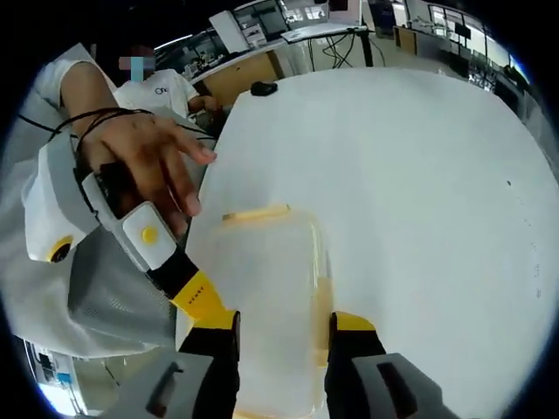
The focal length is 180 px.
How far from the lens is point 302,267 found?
19.6 centimetres

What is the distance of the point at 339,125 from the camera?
27.5 centimetres

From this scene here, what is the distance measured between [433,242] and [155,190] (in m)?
0.254

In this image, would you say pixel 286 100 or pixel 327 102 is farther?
pixel 286 100

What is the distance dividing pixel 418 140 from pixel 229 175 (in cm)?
32.8

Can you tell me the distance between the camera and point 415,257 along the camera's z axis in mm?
157

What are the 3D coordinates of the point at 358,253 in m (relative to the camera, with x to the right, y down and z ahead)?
(0.083, 0.033, 0.182)

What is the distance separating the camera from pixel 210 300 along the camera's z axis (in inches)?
3.78

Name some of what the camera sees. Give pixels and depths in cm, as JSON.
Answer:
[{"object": "white tabletop", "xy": [419, 175], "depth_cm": 19.1}, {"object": "container", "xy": [266, 288], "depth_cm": 19.7}]

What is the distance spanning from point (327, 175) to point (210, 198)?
191 mm

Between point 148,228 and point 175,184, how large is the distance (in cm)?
3.4

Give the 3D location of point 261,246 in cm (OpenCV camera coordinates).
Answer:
(-2.3, 2.9, 22.3)

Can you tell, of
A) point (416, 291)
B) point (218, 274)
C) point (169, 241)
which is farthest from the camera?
point (218, 274)

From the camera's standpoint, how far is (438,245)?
15.0cm

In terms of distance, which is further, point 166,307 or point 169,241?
point 166,307

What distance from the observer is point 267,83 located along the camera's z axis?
16.15 inches

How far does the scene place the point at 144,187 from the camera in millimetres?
78

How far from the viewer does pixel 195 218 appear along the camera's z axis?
0.285 meters
